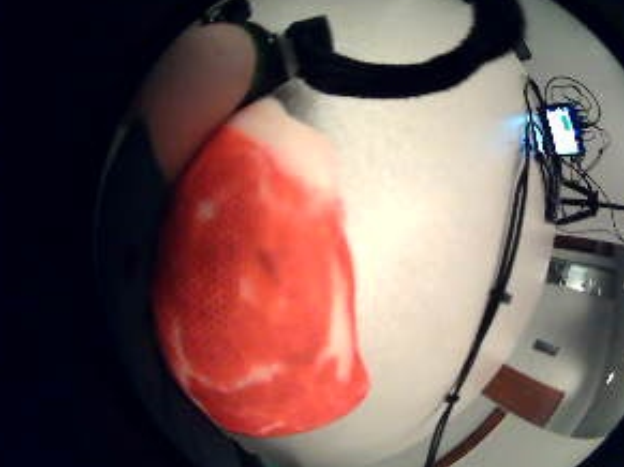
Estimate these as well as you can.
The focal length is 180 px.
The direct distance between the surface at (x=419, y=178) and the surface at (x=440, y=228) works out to 2.6 centimetres.
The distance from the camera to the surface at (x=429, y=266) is 6.8 centimetres.
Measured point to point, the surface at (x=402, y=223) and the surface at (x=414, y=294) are 3.6 centimetres apart.
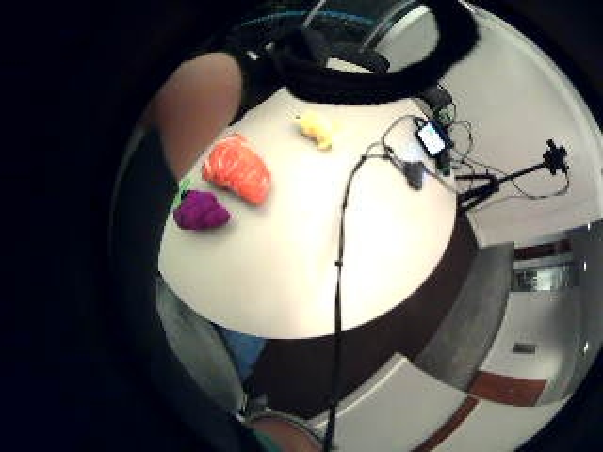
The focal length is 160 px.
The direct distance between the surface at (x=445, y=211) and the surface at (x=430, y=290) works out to 88.0 centimetres.
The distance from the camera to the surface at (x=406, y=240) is 35.6 centimetres.
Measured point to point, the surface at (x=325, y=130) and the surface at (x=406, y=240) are 31.2 centimetres apart.
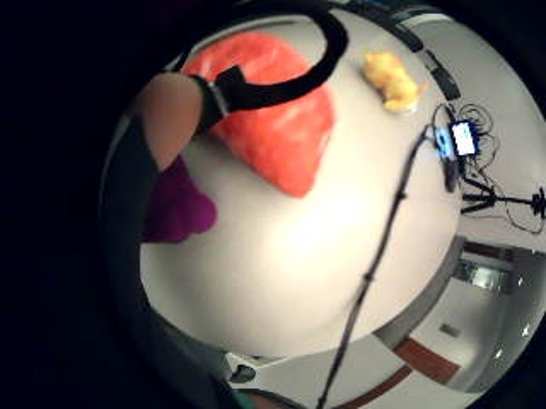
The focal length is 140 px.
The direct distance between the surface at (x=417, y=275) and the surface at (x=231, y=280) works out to 34.2 centimetres.
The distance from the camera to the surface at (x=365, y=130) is 17.1 centimetres.
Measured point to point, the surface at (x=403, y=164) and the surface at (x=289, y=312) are 27.5 centimetres apart.
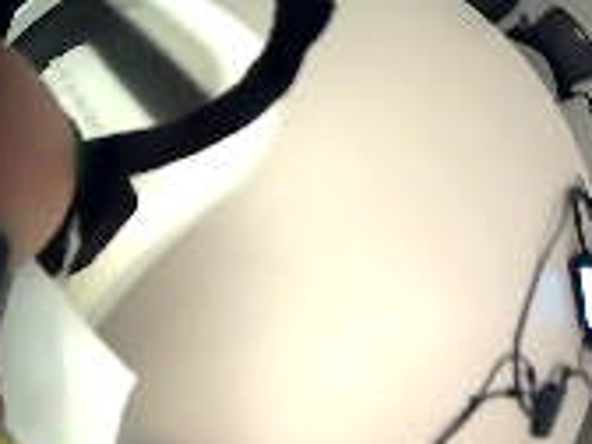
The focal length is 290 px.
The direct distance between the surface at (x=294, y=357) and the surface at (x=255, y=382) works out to 3.5 centimetres.
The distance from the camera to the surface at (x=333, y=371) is 19.7 centimetres.
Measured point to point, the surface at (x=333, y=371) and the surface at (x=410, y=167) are 19.3 centimetres apart.
